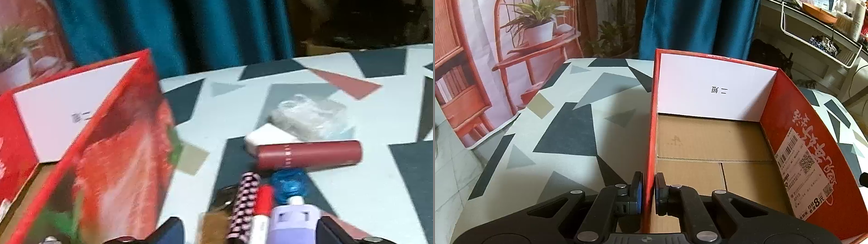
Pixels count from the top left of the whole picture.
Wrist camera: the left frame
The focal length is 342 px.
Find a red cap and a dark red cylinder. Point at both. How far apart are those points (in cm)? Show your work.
Red cap: pixel (264, 197), depth ~ 29.7 cm
Dark red cylinder: pixel (308, 155), depth ~ 31.0 cm
Gap in the image plane ~ 5.5 cm
Depth gap = 31.0 - 29.7 = 1.3 cm
Straight-line distance = sqrt(gap in the image plane**2 + depth gap**2) = sqrt(5.5**2 + 1.3**2) = 5.7 cm
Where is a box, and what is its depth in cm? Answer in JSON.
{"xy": [38, 171], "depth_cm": 41.2}
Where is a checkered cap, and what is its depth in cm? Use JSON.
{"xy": [240, 225], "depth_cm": 26.7}
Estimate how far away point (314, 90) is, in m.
0.460
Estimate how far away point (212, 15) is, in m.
0.583
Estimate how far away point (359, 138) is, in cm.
35.7
